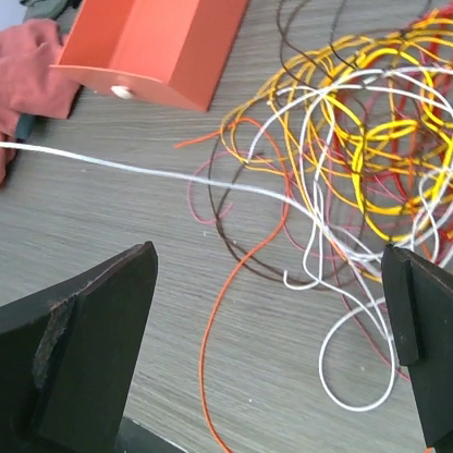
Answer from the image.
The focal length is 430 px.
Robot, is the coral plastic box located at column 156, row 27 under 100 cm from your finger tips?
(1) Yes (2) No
1
